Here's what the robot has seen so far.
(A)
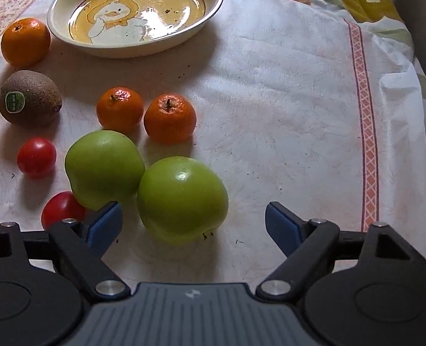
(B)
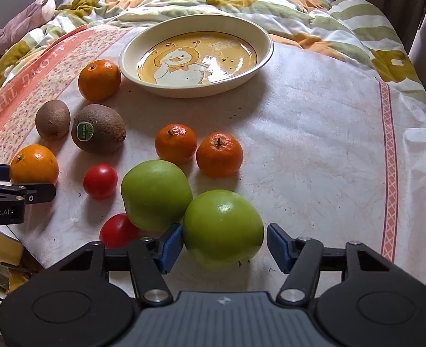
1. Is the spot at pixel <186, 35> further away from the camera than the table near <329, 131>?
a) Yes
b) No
a) Yes
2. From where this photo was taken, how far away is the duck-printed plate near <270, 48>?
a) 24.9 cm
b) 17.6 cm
a) 24.9 cm
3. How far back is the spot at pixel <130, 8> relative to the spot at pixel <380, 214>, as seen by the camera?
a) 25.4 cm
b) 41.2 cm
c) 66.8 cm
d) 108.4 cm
c) 66.8 cm
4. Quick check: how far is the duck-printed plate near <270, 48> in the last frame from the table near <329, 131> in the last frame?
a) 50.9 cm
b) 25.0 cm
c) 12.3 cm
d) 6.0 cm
c) 12.3 cm
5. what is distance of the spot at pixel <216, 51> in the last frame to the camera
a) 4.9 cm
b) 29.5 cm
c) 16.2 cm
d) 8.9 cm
b) 29.5 cm
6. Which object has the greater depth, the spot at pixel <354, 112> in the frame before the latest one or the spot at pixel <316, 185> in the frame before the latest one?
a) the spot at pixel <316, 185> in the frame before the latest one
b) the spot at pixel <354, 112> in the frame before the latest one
b) the spot at pixel <354, 112> in the frame before the latest one
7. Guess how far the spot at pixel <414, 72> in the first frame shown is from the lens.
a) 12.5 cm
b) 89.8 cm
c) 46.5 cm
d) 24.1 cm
d) 24.1 cm
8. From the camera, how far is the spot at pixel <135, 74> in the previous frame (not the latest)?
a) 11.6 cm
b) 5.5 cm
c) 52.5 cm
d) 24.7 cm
d) 24.7 cm
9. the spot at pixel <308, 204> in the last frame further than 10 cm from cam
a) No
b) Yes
b) Yes
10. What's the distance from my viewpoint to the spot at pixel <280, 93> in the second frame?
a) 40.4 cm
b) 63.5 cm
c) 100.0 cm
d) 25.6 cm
d) 25.6 cm
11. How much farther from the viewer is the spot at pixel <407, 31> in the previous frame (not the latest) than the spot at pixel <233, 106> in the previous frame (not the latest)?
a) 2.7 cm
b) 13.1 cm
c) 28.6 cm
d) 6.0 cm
c) 28.6 cm
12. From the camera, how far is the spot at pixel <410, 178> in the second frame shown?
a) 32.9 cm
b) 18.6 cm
b) 18.6 cm
